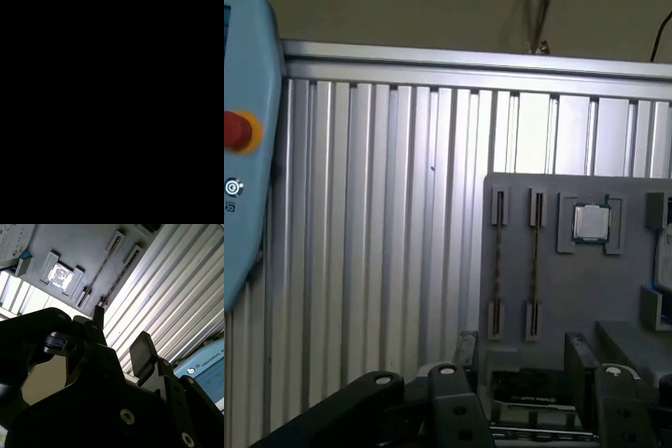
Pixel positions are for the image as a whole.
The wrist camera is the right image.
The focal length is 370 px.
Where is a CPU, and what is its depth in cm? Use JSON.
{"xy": [591, 224], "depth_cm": 35.1}
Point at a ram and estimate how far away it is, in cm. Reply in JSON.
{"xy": [534, 271], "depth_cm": 36.3}
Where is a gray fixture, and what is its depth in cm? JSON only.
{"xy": [579, 289], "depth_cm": 36.6}
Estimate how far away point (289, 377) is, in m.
0.377
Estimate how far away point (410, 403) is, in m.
0.098
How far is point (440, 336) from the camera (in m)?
0.375
